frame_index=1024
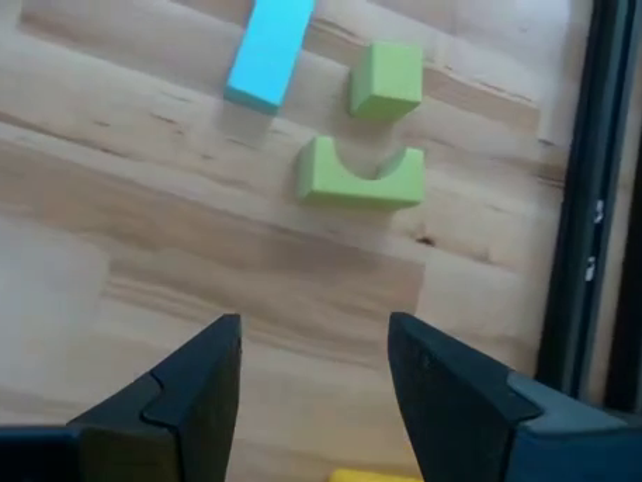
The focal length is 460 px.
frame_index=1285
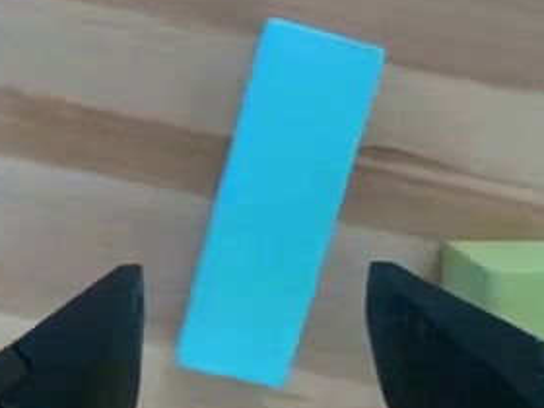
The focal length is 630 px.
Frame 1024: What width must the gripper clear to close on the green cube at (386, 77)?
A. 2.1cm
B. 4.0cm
B.
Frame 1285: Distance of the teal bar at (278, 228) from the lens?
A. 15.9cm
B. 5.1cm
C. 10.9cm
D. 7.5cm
A.
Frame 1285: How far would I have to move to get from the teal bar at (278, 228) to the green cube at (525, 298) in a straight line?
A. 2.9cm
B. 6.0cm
B.
